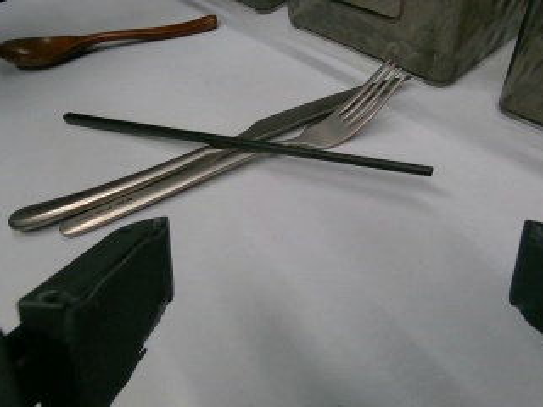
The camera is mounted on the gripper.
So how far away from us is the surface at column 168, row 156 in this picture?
22.0 cm.
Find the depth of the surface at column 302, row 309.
14.4 cm.
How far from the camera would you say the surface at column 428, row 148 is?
18.1 cm.
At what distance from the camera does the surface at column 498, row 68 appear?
20.8 cm.
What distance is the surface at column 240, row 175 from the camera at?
19.8 cm.
